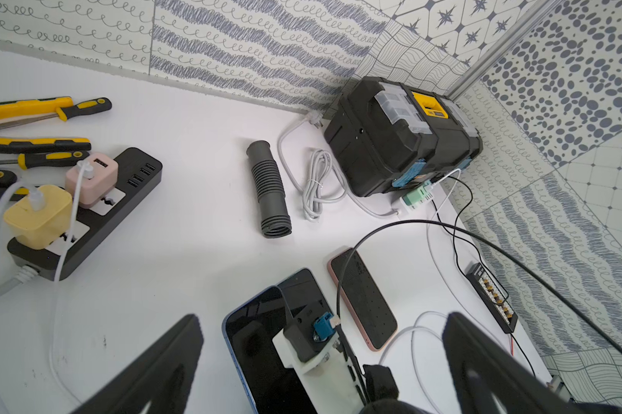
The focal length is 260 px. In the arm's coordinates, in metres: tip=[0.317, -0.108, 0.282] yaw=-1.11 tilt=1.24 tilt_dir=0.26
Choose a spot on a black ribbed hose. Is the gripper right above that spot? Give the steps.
Black ribbed hose: pixel (265, 172)
Spot straight below the gripper: (195, 388)
Offset right in the image ≈ 0.023 m
Offset up in the image ≈ 0.273 m
Image right, in the arm's axes = (cos(yaw), sin(yaw)) = (cos(-1.11), sin(-1.11)) = (0.445, -0.896)
Image up, in the arm's axes = (-sin(yaw), cos(yaw)) = (0.896, 0.445)
Move = offset right · image right + offset up · image up = 0.023 · (0.445, -0.896) + 0.273 · (0.896, 0.445) = (0.255, 0.101) m
Goal = tip + move = (0.317, -0.108) + (0.255, 0.101) = (0.572, -0.007) m
Distance to move = √(0.255² + 0.101²) = 0.274 m
Lined up (within 0.02 m)? 0.274 ≥ 0.02, so no
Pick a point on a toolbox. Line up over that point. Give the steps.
Toolbox: pixel (401, 135)
Spot straight below the gripper: (195, 388)
Offset right in the image ≈ 0.231 m
Offset up in the image ≈ 0.352 m
Image right, in the arm's axes = (cos(yaw), sin(yaw)) = (cos(-1.11), sin(-1.11)) = (0.445, -0.896)
Image up, in the arm's axes = (-sin(yaw), cos(yaw)) = (0.896, 0.445)
Move = offset right · image right + offset up · image up = 0.231 · (0.445, -0.896) + 0.352 · (0.896, 0.445) = (0.418, -0.050) m
Goal = tip + move = (0.317, -0.108) + (0.418, -0.050) = (0.735, -0.158) m
Distance to move = √(0.418² + (-0.050)²) = 0.421 m
Lined up to begin with (within 0.02 m)? 0.421 ≥ 0.02, so no
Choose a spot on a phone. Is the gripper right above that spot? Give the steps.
Phone: pixel (362, 296)
Spot straight below the gripper: (195, 388)
Offset right in the image ≈ 0.229 m
Offset up in the image ≈ 0.123 m
Image right, in the arm's axes = (cos(yaw), sin(yaw)) = (cos(-1.11), sin(-1.11)) = (0.445, -0.896)
Image up, in the arm's axes = (-sin(yaw), cos(yaw)) = (0.896, 0.445)
Move = offset right · image right + offset up · image up = 0.229 · (0.445, -0.896) + 0.123 · (0.896, 0.445) = (0.212, -0.150) m
Goal = tip + move = (0.317, -0.108) + (0.212, -0.150) = (0.529, -0.258) m
Distance to move = √(0.212² + (-0.150)²) = 0.260 m
Lined up (within 0.02 m)? 0.260 ≥ 0.02, so no
